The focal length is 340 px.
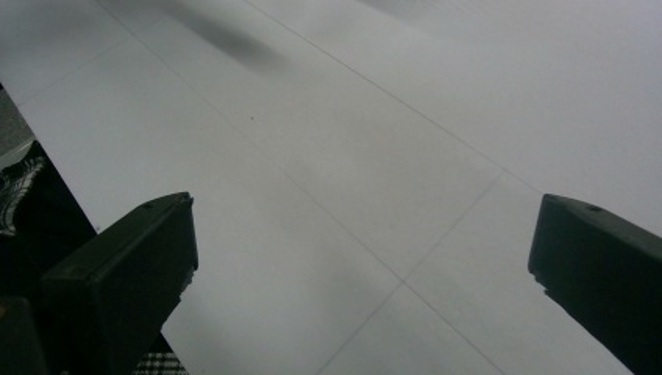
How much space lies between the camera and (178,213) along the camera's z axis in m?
0.082

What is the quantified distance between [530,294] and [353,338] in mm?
92

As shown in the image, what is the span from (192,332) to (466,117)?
208 millimetres

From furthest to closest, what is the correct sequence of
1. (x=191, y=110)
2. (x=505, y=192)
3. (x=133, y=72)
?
(x=133, y=72)
(x=191, y=110)
(x=505, y=192)

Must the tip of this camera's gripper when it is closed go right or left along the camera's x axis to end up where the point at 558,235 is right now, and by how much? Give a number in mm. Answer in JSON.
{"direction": "right", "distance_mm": 48}

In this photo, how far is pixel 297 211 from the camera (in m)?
0.205

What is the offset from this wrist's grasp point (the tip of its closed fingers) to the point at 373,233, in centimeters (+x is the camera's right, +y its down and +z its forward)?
(1.6, 2.0, 8.1)

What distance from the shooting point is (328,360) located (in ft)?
0.548

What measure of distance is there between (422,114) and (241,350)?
17.8 centimetres

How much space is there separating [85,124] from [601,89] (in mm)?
366

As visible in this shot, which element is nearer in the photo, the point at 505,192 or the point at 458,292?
the point at 458,292

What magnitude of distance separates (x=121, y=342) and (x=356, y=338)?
0.428ft

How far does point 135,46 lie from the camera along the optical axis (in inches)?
11.38

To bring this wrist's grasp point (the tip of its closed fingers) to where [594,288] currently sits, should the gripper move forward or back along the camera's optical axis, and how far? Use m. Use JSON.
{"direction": "back", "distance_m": 0.038}

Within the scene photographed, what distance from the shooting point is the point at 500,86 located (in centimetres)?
23.1

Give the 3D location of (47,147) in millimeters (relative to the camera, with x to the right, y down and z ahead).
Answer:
(-208, -29, 247)

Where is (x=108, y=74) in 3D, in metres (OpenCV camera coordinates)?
(-0.182, -0.092, 0.276)

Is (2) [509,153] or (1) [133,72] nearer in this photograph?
(2) [509,153]

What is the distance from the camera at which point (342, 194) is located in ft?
0.678

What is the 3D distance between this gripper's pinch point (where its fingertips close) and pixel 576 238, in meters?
0.059

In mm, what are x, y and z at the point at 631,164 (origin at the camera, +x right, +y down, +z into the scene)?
(175, -13, 196)

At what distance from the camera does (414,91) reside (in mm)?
237

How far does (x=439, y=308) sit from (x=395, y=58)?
17.7 cm

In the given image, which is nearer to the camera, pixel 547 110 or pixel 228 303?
pixel 228 303

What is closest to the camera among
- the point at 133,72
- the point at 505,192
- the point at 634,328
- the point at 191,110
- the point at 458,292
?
the point at 634,328

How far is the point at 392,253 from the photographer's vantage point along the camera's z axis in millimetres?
187

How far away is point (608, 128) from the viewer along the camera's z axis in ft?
0.683
